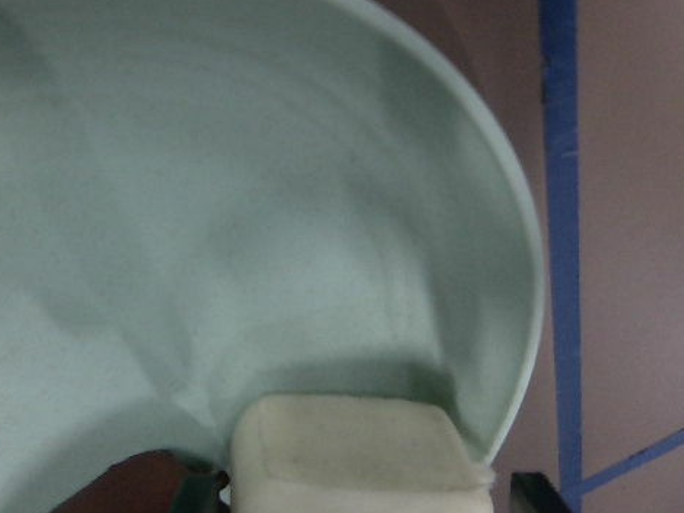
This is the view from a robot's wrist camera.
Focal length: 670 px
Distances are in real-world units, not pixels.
The vector from the spot at (668, 328) to the spot at (499, 306) has a length of 0.093 meters.
The vector from the spot at (652, 385) to the spot at (63, 273) has a length of 0.207 meters.
The vector from the spot at (554, 369) to the spot at (435, 171) has a length of 0.100 meters.
The range from the camera to the spot at (435, 171) is 0.152 meters.
Seen from the camera, of the spot at (63, 273) and the spot at (652, 385) the further one is the spot at (652, 385).
Of the pair the spot at (499, 306) and the spot at (554, 369), the one farther out is the spot at (554, 369).
In camera coordinates, the spot at (668, 328) has a depth of 0.234 meters.
From the viewpoint of this photo, the spot at (276, 265) is 0.156 meters away.
